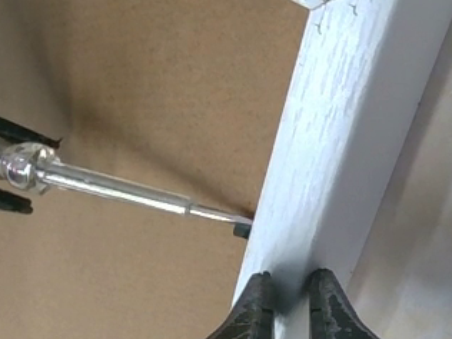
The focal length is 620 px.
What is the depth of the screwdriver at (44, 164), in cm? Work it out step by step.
Real size ≈ 1.4 cm
Endpoints: (38, 192), (49, 146)
Apparent size = sqrt((49 - 38)^2 + (192 - 146)^2) = 47 px
Depth = focal length * real size / apparent size = 620 * 1.4 / 47 = 18.5 cm
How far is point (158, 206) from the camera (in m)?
0.183
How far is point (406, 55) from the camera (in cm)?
12.2
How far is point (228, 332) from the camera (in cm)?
10.1
